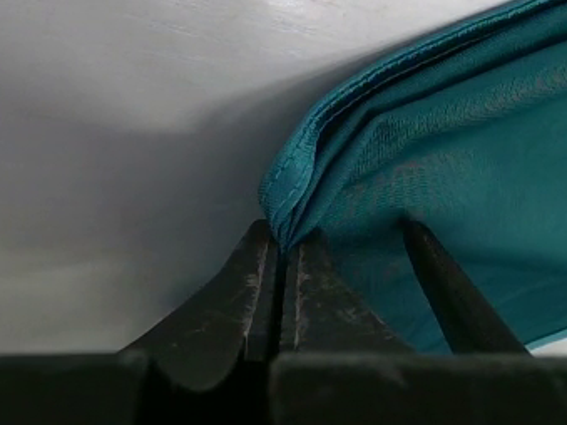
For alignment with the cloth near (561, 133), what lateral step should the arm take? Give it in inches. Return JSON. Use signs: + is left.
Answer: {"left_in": -3.2}
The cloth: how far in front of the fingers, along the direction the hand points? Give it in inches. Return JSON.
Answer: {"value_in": 2.0}
